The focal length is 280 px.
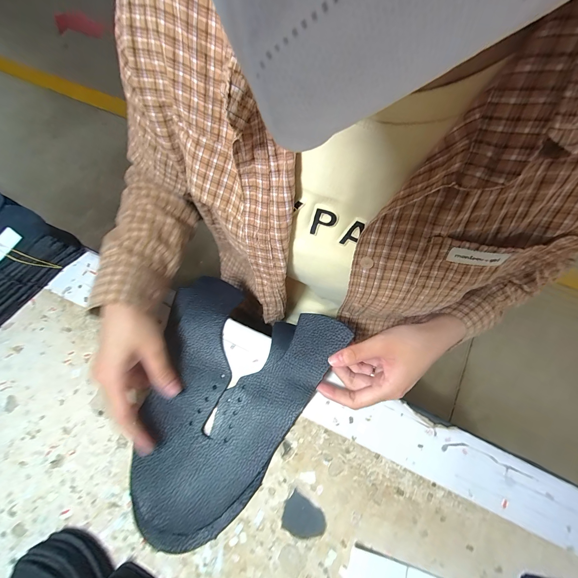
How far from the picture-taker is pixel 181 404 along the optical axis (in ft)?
0.98

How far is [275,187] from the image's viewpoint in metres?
0.20

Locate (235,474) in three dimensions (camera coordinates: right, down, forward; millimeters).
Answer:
(-55, 190, 283)

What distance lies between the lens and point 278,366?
31.1 centimetres

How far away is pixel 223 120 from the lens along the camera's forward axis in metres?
0.20

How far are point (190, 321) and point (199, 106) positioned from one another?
22.3 centimetres

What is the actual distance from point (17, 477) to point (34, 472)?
1.8 centimetres

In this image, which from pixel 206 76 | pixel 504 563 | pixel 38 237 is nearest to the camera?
pixel 206 76

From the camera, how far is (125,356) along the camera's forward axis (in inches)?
10.25

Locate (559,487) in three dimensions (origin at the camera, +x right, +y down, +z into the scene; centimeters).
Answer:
(26.9, 19.7, 27.4)

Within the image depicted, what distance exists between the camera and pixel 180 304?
33.8 centimetres

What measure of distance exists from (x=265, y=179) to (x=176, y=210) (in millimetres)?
201

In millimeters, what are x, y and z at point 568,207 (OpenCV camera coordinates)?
(174, -51, 172)

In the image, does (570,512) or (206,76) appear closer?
(206,76)

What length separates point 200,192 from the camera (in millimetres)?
231

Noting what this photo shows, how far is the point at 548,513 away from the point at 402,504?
0.461 ft

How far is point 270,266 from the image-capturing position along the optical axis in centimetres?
25.6

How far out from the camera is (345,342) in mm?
297

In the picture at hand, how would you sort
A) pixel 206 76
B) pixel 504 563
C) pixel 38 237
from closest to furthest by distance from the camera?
pixel 206 76 < pixel 504 563 < pixel 38 237

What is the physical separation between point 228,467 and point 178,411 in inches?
3.09

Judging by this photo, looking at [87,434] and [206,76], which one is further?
[87,434]

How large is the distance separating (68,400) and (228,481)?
20.4cm
